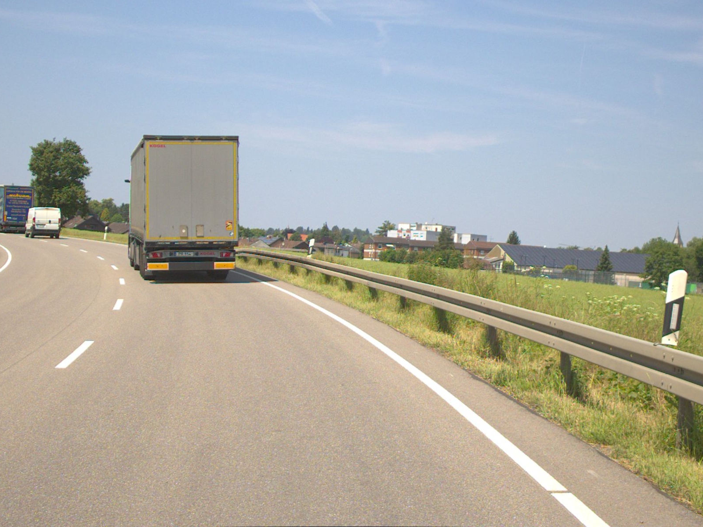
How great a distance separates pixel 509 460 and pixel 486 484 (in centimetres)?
94

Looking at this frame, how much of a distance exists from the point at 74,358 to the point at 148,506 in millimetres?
9840

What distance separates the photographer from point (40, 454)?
10247mm

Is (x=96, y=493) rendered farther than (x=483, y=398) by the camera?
No

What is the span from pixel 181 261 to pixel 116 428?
2808cm

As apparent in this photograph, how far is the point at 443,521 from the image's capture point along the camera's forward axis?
8.10 m

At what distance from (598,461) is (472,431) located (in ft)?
5.52

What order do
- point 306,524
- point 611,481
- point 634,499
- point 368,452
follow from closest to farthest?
1. point 306,524
2. point 634,499
3. point 611,481
4. point 368,452

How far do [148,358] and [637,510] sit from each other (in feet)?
34.7

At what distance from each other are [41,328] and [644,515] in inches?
649

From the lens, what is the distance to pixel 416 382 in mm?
15112

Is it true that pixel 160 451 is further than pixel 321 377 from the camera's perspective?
No

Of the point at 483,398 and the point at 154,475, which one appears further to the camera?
the point at 483,398

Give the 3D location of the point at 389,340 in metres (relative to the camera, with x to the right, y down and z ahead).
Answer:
(0.53, 1.05, 20.87)

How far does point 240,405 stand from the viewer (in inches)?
519

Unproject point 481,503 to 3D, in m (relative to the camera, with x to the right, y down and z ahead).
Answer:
(0.74, 1.35, 8.53)

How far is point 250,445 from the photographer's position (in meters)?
10.8

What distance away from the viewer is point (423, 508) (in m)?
8.38

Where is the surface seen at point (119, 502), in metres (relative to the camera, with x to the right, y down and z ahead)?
(-1.31, 1.34, 8.47)

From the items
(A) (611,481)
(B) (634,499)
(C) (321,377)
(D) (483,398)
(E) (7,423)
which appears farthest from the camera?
(C) (321,377)

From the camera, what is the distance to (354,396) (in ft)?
45.6

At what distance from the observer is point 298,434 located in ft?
36.9

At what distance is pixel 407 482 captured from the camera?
9.33m
